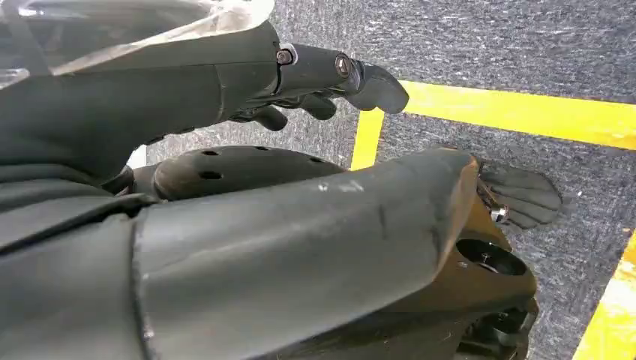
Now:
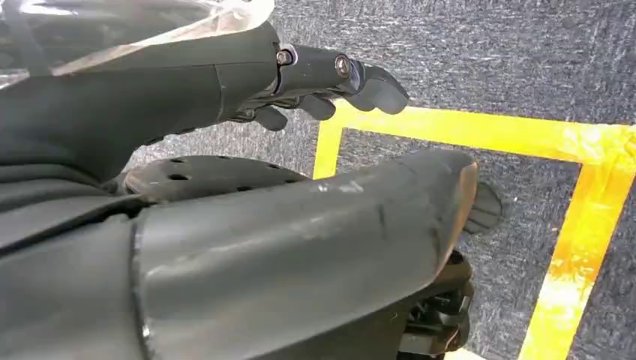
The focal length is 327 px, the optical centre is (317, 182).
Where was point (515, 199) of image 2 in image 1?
[579, 193]
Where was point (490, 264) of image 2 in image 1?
[542, 262]
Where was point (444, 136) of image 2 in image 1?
[498, 121]
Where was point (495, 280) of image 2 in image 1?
[547, 281]
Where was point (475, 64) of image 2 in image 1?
[541, 38]
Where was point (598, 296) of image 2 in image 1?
out of view
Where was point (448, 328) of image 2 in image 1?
[506, 347]
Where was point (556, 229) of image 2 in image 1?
[629, 230]
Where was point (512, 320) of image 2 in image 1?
[565, 324]
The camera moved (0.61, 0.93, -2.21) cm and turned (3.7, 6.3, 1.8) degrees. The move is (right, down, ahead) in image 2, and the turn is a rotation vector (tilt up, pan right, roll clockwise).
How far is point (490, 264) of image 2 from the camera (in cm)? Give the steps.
Same point in image 1: (542, 262)
Lens distortion: small
With the camera's turn undone = (542, 262) rotated by (-3.7, -6.3, -1.8) degrees = (498, 272)
Shift in x = 498 - 490 = 8 px, too small to triangulate
Depth by eye ≈ 59.2 cm
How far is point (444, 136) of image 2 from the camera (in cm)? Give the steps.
Same point in image 1: (498, 121)
Lens distortion: small
With the camera's turn undone = (498, 121) rotated by (-3.7, -6.3, -1.8) degrees = (451, 140)
Shift in x = 451 - 444 = 7 px, too small to triangulate
Depth by eye ≈ 62.2 cm
